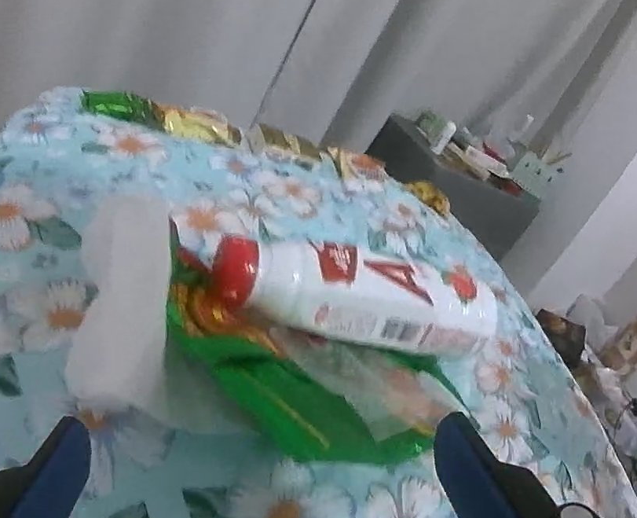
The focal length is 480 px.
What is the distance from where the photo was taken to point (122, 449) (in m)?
0.190

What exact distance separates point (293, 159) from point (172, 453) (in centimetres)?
39.4

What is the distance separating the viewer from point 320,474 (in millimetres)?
233

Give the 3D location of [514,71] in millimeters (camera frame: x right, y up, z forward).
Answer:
(699, 662, 1521)

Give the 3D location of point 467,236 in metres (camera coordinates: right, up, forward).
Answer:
(0.206, 0.032, 0.644)

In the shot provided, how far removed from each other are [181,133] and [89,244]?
0.874ft

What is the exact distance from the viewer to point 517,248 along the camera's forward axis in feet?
5.728

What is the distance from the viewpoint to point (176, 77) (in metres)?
1.101

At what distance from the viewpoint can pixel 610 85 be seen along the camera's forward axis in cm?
147.0

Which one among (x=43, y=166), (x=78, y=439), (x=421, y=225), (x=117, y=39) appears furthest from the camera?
(x=117, y=39)

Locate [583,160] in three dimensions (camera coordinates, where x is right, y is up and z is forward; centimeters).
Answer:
(97.0, 36.9, 155.2)

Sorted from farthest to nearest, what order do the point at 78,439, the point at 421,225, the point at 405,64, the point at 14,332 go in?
the point at 405,64 → the point at 421,225 → the point at 14,332 → the point at 78,439

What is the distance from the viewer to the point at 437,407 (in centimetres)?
30.1

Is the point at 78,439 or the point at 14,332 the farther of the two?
the point at 14,332

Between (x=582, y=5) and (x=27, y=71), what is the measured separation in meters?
1.748

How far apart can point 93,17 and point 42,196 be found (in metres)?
0.890

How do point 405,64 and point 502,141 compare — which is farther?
point 502,141

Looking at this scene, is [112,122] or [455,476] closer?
[455,476]

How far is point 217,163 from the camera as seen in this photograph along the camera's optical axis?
0.445 m

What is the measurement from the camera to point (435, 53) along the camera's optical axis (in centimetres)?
138.1

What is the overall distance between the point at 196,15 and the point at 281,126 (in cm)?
39.0

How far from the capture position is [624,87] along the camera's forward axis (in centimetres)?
142.2

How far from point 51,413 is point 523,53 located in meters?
1.734
